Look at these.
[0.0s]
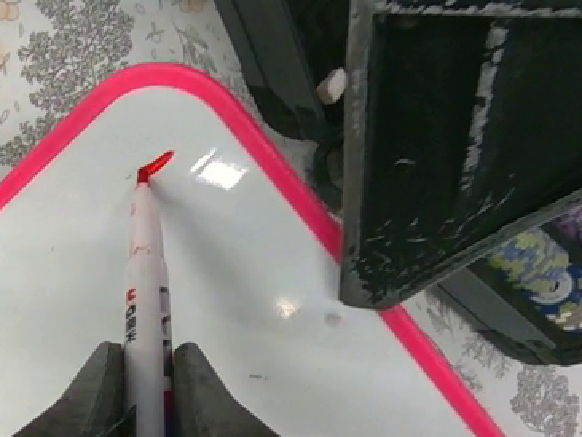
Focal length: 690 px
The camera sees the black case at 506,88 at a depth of 14.0 centimeters.
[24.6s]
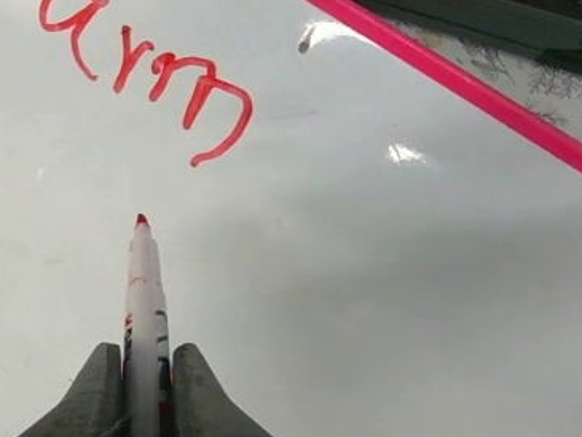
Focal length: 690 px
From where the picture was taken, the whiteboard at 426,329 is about 24.1 centimeters away.
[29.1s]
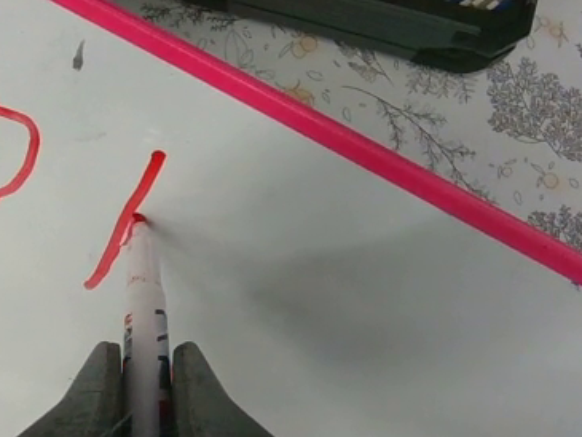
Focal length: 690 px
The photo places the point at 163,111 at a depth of 18.0 centimeters.
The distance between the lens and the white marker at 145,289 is 15.7 centimeters.
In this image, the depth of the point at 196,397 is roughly 10.3 centimeters.
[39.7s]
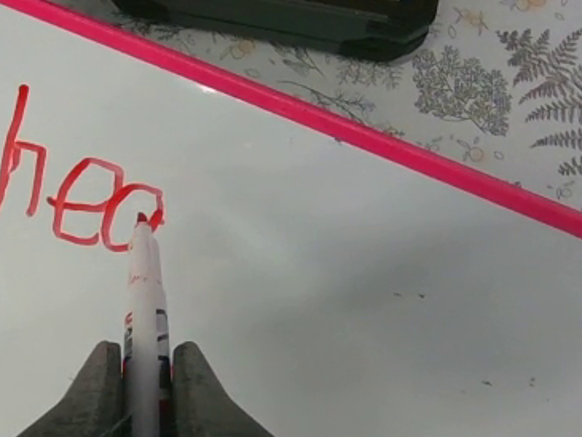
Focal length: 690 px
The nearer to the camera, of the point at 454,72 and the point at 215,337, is the point at 215,337.
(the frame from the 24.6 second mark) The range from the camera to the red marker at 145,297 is 15.4 centimeters.
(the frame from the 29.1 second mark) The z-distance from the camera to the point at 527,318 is 18.7 centimeters.
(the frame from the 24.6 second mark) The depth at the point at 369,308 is 24.4 centimeters.
